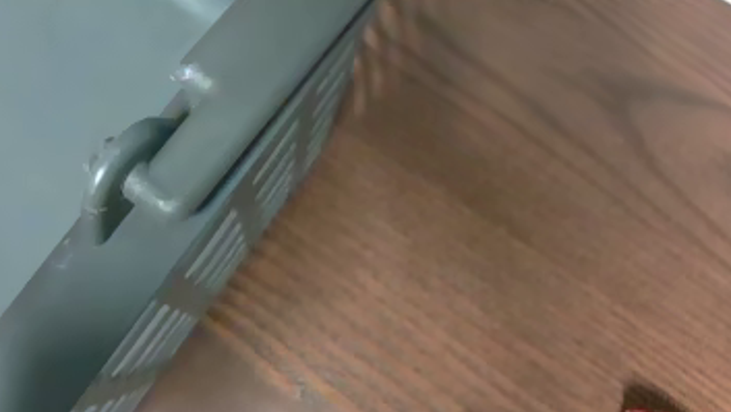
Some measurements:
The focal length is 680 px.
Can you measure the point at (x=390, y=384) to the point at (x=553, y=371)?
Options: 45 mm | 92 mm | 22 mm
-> 92 mm
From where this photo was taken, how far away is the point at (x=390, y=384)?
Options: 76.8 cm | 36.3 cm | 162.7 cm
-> 36.3 cm
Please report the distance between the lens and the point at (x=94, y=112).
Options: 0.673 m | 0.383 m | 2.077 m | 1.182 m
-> 0.383 m
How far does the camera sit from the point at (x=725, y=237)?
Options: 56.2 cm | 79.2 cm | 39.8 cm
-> 39.8 cm
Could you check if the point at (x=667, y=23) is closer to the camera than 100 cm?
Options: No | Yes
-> Yes
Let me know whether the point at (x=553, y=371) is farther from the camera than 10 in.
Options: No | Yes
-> Yes
